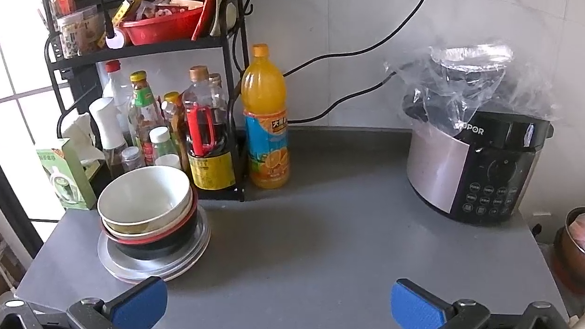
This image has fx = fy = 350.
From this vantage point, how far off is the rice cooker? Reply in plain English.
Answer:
About 0.472 m from the camera.
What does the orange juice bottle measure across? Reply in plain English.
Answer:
Something like 0.074 m.
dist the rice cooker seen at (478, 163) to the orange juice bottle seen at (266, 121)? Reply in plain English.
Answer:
Somewhere around 0.364 m.
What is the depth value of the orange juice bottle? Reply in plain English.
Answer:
Depth: 0.596 m.
